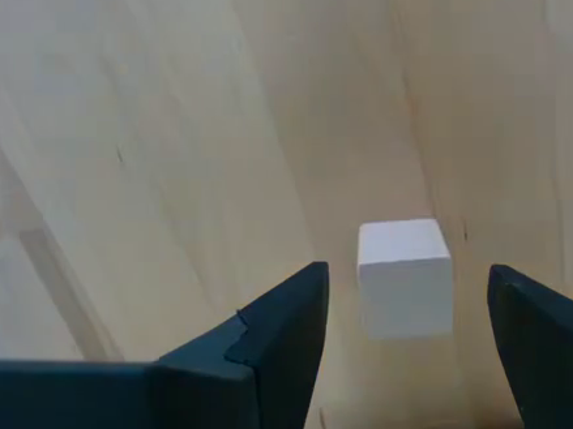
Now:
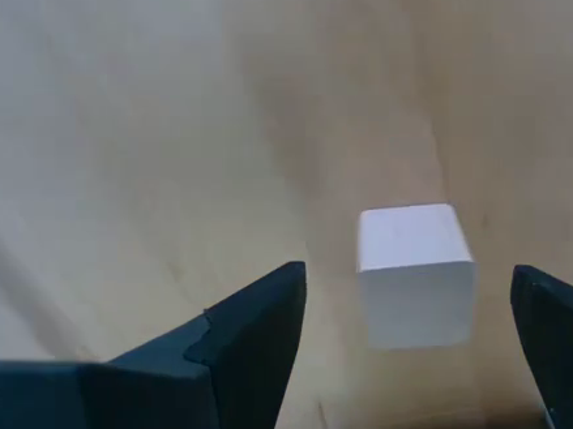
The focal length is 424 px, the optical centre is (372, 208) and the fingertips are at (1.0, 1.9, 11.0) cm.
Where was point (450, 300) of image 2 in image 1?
[435, 291]
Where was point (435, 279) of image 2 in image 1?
[421, 272]
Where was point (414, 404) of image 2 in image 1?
[410, 412]
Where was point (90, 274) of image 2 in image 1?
[129, 279]
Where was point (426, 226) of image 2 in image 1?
[414, 232]
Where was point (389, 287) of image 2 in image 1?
[382, 283]
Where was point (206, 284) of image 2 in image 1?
[226, 289]
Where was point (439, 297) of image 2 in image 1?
[425, 289]
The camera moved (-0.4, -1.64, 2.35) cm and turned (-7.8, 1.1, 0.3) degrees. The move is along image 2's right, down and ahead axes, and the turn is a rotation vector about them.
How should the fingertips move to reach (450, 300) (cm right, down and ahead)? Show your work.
In image 1: (435, 291)
Lens distortion: small
Without the rotation = (435, 291) rotated by (7.8, -1.1, -0.3) degrees = (426, 232)
Parallax in y = 232 − 300 = -68 px
Pixels from centre = 232 − 208 = 24 px
Depth = (focal length × move down − pixels from centre × move ahead) / parallax = (424 × (-1.64) − 24 × 2.35) / (-68) = (-695.36 − 56.4) / (-68) = -751.76 / (-68) = 11.1 cm
Right of the camera = (x − centre x) × depth / focal length = (450 − 372) × 11.1 / 424 = 2.0 cm
Down from the camera = (y − centre y) × depth / focal length = (300 − 208) × 11.1 / 424 = 2.4 cm
Offset = (right, down, depth) − fingertips = (2.0, 2.4, 11.1) − (1.0, 1.9, 11.0) = (1.0, 0.5, 0.1) cm
If I closed now, would that point be between the fingertips? yes
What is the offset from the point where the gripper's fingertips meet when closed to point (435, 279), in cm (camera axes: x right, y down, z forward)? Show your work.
In image 1: (421, 272)
Lens distortion: small
Without the rotation = (421, 272) rotated by (7.8, -1.1, -0.3) degrees = (412, 213)
Parallax in y = 213 − 279 = -66 px
Pixels from centre = 213 − 208 = 5 px
Depth = (focal length × move down − pixels from centre × move ahead) / parallax = (424 × (-1.64) − 5 × 2.35) / (-66) = (-695.36 − 11.75) / (-66) = -707.11 / (-66) = 10.7 cm
Right of the camera = (x − centre x) × depth / focal length = (435 − 372) × 10.7 / 424 = 1.6 cm
Down from the camera = (y − centre y) × depth / focal length = (279 − 208) × 10.7 / 424 = 1.8 cm
Offset = (right, down, depth) − fingertips = (1.6, 1.8, 10.7) − (1.0, 1.9, 11.0) = (0.6, -0.1, -0.3) cm
If I closed now, would that point be between the fingertips? yes
